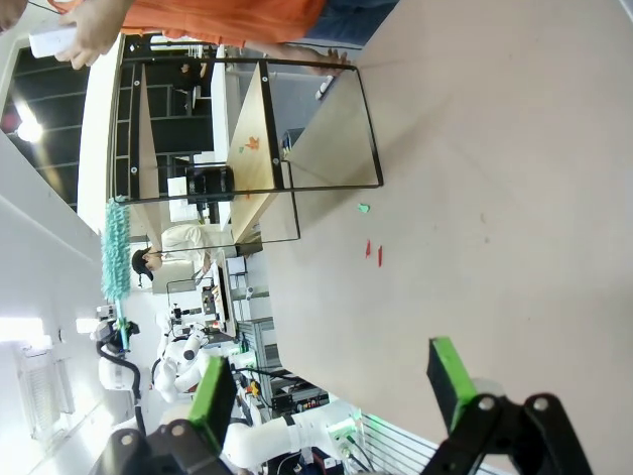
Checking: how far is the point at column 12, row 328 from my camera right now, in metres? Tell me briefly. Roughly 2.008 m from the viewpoint.
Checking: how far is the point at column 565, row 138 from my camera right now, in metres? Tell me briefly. Roughly 0.238 m from the viewpoint.
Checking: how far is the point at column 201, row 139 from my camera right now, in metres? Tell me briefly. Roughly 5.241 m from the viewpoint.
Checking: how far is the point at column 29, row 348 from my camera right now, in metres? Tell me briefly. Roughly 2.229 m from the viewpoint.
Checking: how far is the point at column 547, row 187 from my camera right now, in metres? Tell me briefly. Roughly 0.263 m from the viewpoint.
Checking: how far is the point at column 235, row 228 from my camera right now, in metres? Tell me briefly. Roughly 0.764 m from the viewpoint.
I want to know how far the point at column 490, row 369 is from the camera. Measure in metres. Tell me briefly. Roughly 0.337 m from the viewpoint.
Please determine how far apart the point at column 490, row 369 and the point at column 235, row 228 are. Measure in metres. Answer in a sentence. The distance is about 0.580 m.
